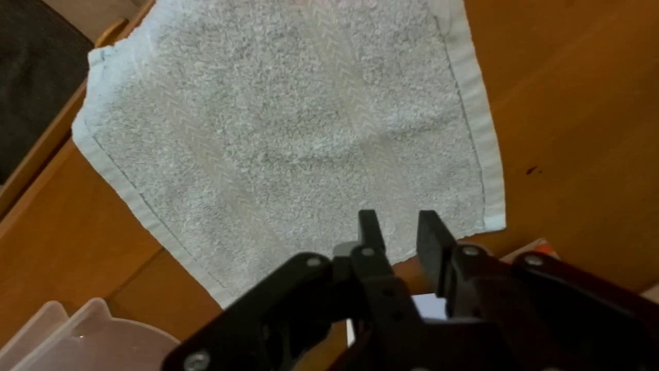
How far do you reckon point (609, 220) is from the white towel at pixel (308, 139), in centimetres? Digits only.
23.1

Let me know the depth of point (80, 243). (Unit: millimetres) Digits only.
266

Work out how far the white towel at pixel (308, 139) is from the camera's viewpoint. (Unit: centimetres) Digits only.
23.5

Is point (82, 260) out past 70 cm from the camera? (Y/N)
N

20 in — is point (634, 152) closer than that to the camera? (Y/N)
Y

